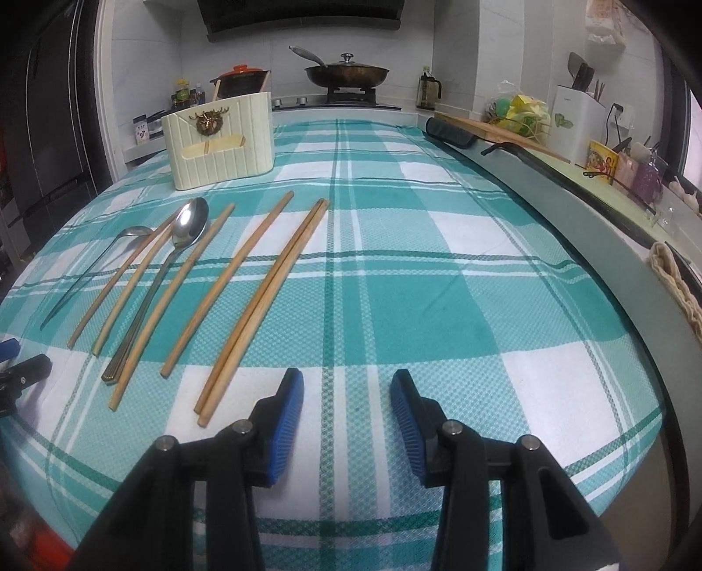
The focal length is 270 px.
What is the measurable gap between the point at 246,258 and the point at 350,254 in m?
0.080

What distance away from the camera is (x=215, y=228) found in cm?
22.7

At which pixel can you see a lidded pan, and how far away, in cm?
[347, 73], 66.8 cm

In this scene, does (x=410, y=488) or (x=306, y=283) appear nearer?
(x=410, y=488)

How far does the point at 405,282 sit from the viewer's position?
0.177m

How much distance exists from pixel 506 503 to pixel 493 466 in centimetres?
1.4

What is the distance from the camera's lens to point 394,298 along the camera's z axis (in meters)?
0.166

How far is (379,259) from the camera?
194 millimetres

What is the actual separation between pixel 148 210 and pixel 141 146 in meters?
0.673

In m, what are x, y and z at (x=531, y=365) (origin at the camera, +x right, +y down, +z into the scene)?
(0.107, 0.035, 0.126)

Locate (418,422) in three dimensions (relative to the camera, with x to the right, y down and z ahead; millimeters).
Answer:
(24, 39, 81)

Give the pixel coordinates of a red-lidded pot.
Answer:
[239, 81]

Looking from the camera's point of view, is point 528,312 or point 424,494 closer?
point 424,494

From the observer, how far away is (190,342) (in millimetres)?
137

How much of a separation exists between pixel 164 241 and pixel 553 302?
13.63 inches

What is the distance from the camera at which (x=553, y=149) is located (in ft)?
1.782

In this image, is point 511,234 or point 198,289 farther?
point 511,234

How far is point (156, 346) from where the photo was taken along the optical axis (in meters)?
0.133

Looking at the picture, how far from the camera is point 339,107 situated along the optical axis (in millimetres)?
681
